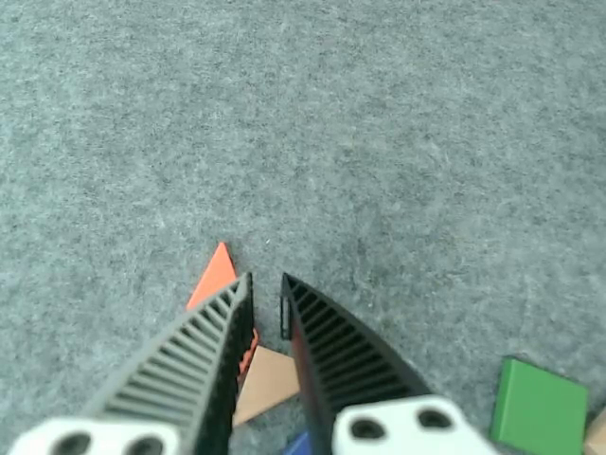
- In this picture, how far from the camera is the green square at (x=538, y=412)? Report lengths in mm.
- Estimated at 182 mm.
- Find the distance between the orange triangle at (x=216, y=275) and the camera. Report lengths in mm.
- The depth is 190 mm.
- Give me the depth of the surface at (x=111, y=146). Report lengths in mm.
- About 221 mm.
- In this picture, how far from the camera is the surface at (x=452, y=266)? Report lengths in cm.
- Maybe 21.2 cm.
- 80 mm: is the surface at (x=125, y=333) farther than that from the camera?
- yes
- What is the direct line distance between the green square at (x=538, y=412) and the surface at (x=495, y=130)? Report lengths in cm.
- roughly 15.1 cm
